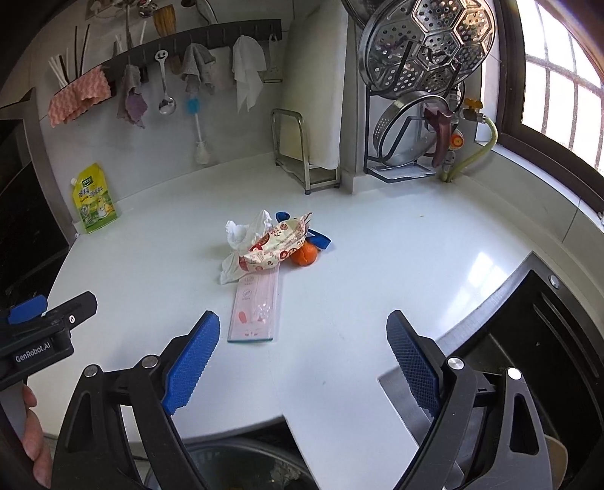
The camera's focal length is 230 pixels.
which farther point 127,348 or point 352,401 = point 127,348
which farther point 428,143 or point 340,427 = point 428,143
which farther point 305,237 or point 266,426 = point 305,237
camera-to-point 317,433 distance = 16 cm
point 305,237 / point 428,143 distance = 36 cm
